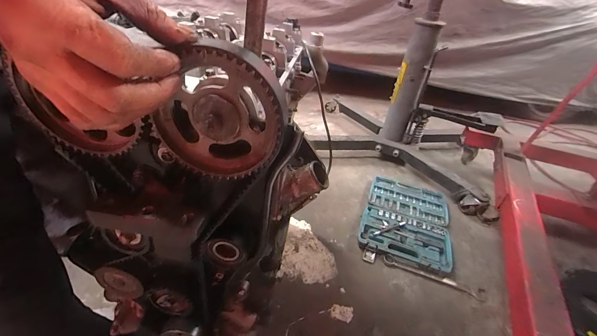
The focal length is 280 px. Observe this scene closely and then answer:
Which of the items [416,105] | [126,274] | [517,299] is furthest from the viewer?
[416,105]

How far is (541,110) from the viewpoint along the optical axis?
2.036m

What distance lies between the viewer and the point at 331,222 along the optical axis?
97.0 cm

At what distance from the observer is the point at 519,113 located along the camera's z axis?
7.318 feet

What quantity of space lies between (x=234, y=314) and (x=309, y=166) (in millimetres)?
305

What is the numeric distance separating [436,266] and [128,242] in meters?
0.820

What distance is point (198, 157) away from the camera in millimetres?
265

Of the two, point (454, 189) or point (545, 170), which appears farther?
point (545, 170)

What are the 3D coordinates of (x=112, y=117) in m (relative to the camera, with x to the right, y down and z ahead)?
(-0.128, -0.035, 0.192)

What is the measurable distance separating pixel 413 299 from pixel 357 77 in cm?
152.5

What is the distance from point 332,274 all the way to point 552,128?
231.8 cm

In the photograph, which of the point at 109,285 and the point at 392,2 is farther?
the point at 392,2

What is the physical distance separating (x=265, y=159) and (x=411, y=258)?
29.35 inches

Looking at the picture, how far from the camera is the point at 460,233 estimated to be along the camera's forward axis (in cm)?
100.6

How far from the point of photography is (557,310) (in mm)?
565

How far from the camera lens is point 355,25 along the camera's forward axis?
1650 millimetres

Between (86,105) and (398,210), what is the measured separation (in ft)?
3.275

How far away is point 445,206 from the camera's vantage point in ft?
3.529

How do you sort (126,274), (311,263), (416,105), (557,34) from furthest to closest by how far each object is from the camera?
(557,34), (416,105), (311,263), (126,274)

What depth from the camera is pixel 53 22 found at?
0.146 m

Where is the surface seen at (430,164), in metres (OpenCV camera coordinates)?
(0.568, -0.013, 1.199)

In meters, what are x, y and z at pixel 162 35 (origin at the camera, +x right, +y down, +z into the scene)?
(-0.097, -0.094, 0.200)
